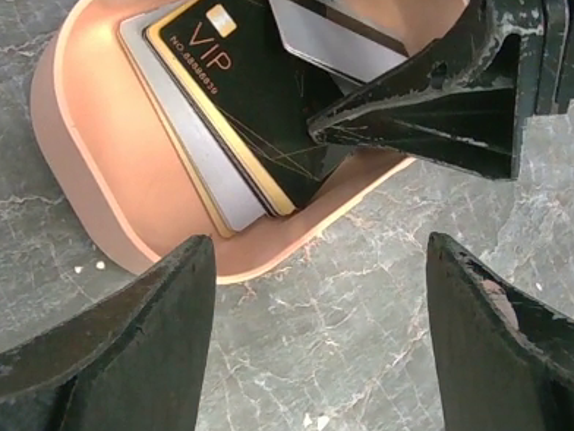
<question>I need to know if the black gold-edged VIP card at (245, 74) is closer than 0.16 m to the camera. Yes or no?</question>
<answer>no</answer>
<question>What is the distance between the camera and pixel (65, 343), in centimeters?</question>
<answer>Somewhere near 8.8 cm.</answer>
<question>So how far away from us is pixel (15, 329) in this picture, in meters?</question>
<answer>Approximately 0.204 m.</answer>
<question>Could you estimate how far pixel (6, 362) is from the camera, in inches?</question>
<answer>It's roughly 3.3 in from the lens.</answer>
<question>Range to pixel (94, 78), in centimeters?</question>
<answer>Looks like 22.0 cm.</answer>
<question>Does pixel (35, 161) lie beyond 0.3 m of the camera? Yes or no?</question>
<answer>no</answer>
